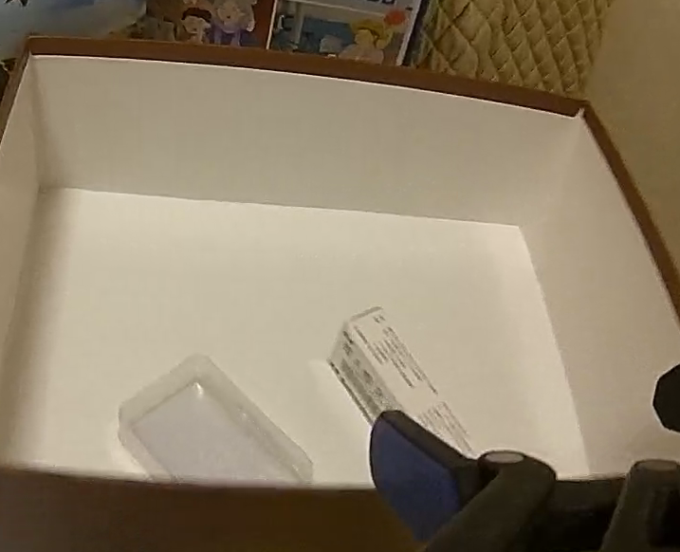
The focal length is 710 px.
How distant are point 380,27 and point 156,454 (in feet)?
1.083

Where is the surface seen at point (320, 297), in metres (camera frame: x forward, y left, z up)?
(0.428, 0.012, -0.013)

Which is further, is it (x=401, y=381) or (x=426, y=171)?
(x=426, y=171)

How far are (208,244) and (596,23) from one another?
2.178 feet

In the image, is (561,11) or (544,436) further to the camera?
(561,11)

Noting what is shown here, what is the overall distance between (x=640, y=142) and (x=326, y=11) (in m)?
0.606

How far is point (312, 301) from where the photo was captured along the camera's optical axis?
42.5 centimetres

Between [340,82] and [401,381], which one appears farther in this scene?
[340,82]

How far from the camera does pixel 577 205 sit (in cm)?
43.5

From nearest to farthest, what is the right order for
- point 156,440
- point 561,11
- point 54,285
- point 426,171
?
point 156,440 → point 54,285 → point 426,171 → point 561,11

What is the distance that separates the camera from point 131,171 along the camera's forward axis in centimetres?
42.3

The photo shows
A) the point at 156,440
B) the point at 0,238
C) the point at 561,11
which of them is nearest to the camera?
the point at 0,238

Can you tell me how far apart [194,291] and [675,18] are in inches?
28.66

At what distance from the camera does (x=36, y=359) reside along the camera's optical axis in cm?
35.0

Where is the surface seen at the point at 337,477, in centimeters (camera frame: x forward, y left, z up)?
(35.6, -0.1, -10.3)

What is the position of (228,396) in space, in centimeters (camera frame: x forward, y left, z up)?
(36.7, 5.8, -6.4)

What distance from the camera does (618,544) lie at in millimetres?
77

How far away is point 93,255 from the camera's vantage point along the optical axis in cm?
40.2

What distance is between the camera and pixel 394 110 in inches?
16.24

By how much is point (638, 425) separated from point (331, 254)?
8.51 inches

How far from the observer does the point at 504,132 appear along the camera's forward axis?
435 mm

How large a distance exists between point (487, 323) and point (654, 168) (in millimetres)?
592

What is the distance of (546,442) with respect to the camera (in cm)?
40.2
